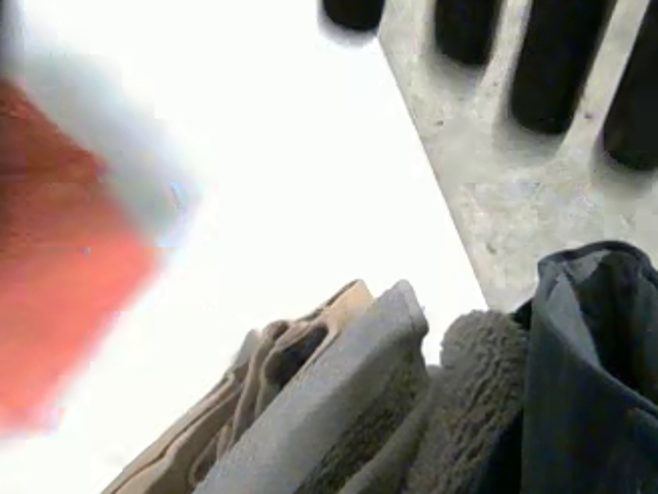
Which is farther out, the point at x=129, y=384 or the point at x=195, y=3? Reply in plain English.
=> Comparing the point at x=129, y=384 with the point at x=195, y=3, the object at greater depth is the point at x=195, y=3.
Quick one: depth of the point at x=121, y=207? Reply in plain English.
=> The point at x=121, y=207 sits 23.0 cm from the camera.
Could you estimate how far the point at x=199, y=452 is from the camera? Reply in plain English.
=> The distance from the camera to the point at x=199, y=452 is 21.3 cm.
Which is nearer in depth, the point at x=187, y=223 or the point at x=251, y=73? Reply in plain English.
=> Comparing the point at x=187, y=223 with the point at x=251, y=73, the nearer to the camera is the point at x=187, y=223.
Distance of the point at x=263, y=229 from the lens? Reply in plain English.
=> The point at x=263, y=229 is at a depth of 30.4 cm.
